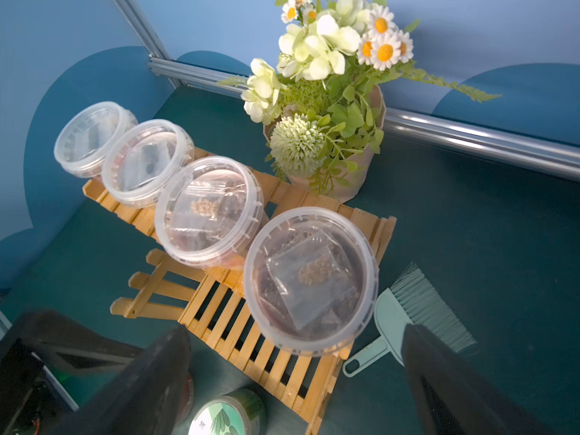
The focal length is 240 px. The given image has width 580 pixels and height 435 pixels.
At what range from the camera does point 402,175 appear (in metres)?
0.510

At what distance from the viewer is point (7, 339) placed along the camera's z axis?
0.156 m

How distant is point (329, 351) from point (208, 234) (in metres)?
0.091

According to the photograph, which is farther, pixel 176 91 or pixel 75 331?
pixel 176 91

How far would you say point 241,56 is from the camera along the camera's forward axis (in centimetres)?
58.5

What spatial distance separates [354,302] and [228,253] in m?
0.074

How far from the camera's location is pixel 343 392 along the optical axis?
0.391m

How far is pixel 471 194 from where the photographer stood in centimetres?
46.4

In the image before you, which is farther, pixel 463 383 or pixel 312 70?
pixel 312 70

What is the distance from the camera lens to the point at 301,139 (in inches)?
9.76

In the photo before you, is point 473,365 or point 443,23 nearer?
point 443,23

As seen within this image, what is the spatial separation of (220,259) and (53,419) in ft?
1.923

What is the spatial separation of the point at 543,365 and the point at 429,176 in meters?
0.319

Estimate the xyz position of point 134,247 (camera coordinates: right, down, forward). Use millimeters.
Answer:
(-366, 63, 583)

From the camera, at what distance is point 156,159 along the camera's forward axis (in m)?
0.189

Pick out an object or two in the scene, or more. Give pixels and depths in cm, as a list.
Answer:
- seed container (311, 279): 12.9 cm

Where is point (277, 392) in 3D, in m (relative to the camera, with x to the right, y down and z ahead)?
(-0.019, 0.256, 0.398)

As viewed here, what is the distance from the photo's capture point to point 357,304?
4.69 inches
